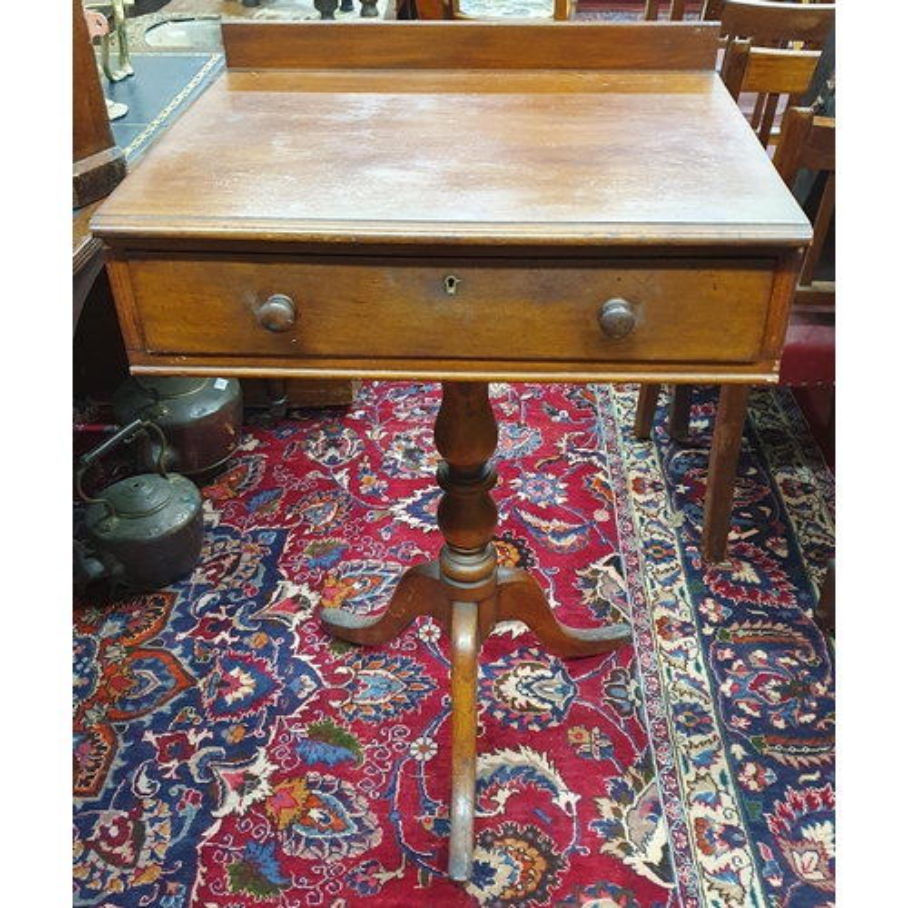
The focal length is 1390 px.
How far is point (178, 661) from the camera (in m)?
1.961
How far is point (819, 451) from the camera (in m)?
2.367
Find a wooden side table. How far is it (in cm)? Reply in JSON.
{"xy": [463, 255], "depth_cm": 125.5}
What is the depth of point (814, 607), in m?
2.031
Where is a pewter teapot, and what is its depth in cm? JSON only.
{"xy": [140, 522], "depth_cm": 203.8}
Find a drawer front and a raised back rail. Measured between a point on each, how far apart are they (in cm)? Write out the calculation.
Drawer front: at (451, 309), depth ~ 128.1 cm
Raised back rail: at (473, 44), depth ~ 149.6 cm
Offset across the image ~ 30.9 cm
Depth offset = 149.6 - 128.1 = 21.5 cm
Distance = sqrt(offset across the image**2 + depth offset**2) = sqrt(30.9**2 + 21.5**2) = 37.6 cm
